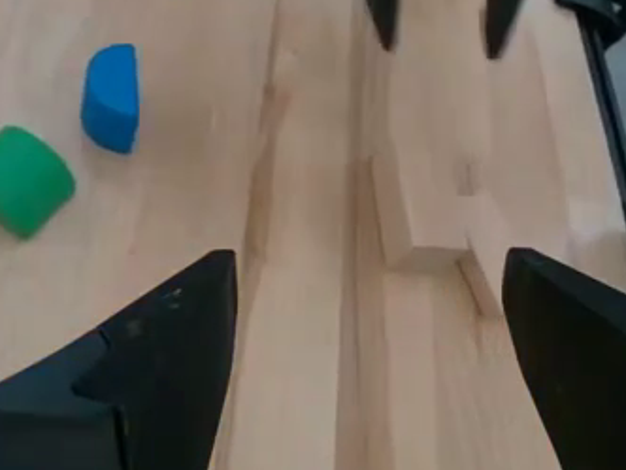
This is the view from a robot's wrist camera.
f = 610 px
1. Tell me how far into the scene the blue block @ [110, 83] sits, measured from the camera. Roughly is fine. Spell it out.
ten inches
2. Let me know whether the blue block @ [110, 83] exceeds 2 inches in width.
no
